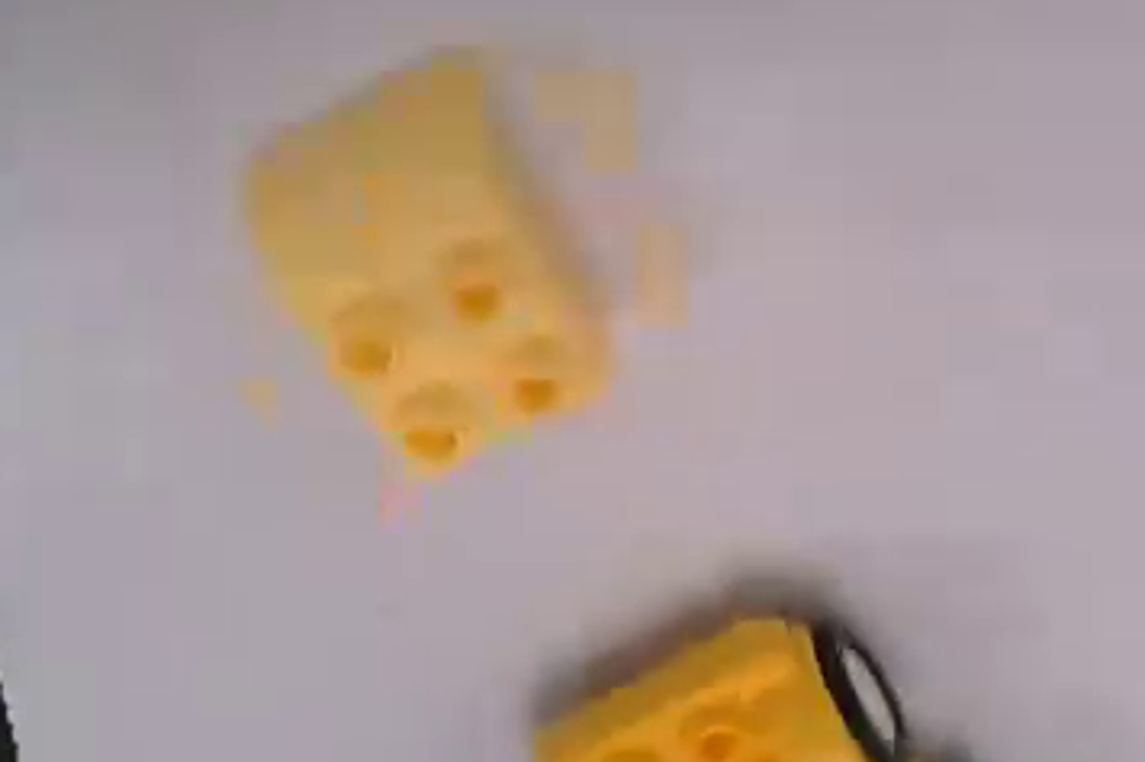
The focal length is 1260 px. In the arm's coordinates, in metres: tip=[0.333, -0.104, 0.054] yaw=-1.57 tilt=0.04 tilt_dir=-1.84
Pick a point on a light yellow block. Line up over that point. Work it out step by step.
Light yellow block: at (410, 239)
Spot straight below the gripper: (591, 196)
Gap right in the picture ≈ -0.022 m
Gap up in the picture ≈ 0.004 m
Picture right, in the arm's axes = (cos(yaw), sin(yaw)) = (cos(-1.57), sin(-1.57)) = (0.001, -1.000)
Picture up, in the arm's axes = (-sin(yaw), cos(yaw)) = (1.000, 0.001)
Move = gap right * picture right + gap up * picture up = -0.022 * (0.001, -1.000) + 0.004 * (1.000, 0.001) = (0.004, 0.022) m
New position = tip + move = (0.333, -0.104) + (0.004, 0.022) = (0.337, -0.082) m
Distance to move = sqrt(0.004^2 + 0.022^2) = 0.022 m
Lined up before moving (within 0.02 m)? 0.022 >= 0.02, so no
